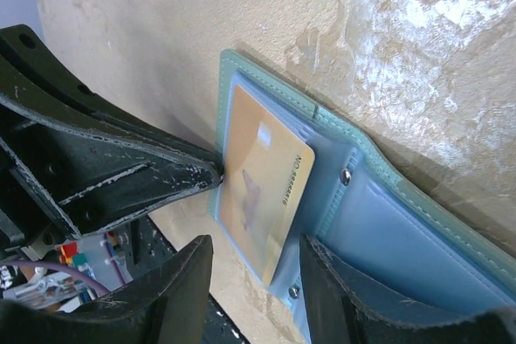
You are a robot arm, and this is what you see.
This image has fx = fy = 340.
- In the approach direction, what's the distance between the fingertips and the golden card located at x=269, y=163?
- The fingertips would come level with the golden card located at x=269, y=163 after a forward move of 2.3 cm.
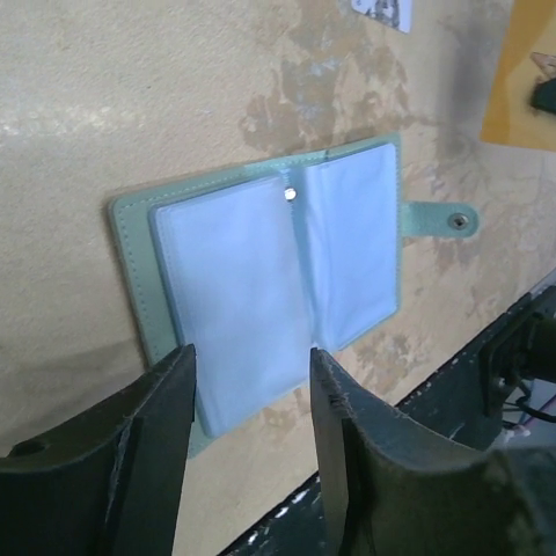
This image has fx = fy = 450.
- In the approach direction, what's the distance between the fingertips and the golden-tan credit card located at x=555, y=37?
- The fingertips would come level with the golden-tan credit card located at x=555, y=37 after a forward move of 17.7 cm.
